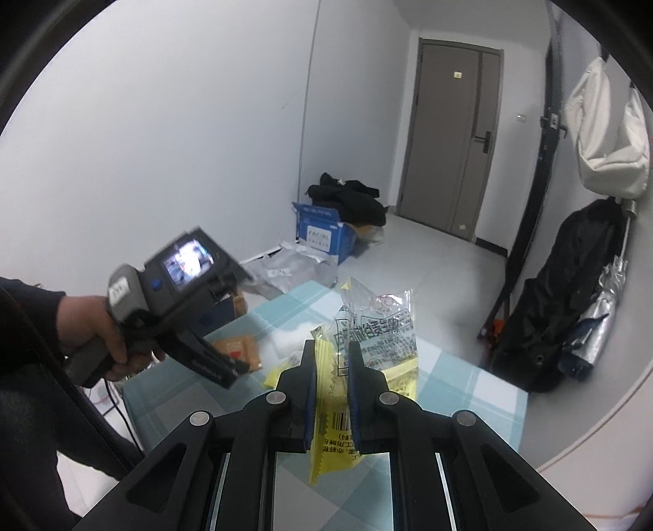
Let me know the depth of the spot at pixel (431,389). Give it in metres.

The spot at pixel (431,389) sits about 0.284m away.

Of the spot at pixel (362,233) and the spot at pixel (508,431), which has the smaller depth?

The spot at pixel (508,431) is closer.

Which is the more distant of the spot at pixel (139,254) and the spot at pixel (537,234)?

The spot at pixel (537,234), by depth.

Camera distance of the spot at pixel (238,235)? Give it in metres.

1.086m.

Does the spot at pixel (292,257) fall at a range of less than 0.68m from the camera?

No

Could you work out the distance between the spot at pixel (238,235) and the spot at pixel (139,254)? Give it in metres.

Approximately 0.473m.

How far would I have to move to get from the spot at pixel (508,431) to the spot at pixel (537,234) in a straight line? Give it in metres.

About 1.074m, straight-line.

